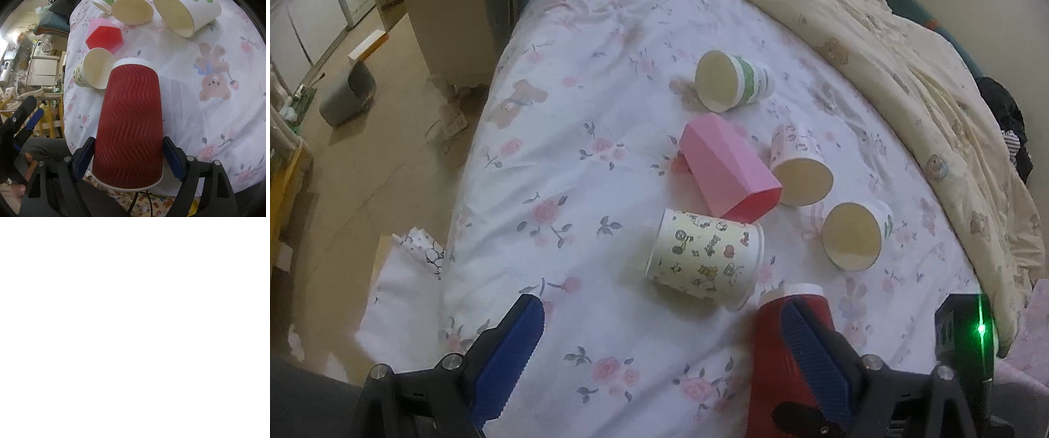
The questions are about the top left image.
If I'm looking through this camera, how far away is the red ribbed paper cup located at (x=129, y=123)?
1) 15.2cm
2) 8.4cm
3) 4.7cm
2
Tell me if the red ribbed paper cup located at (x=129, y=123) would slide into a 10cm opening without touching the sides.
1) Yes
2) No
1
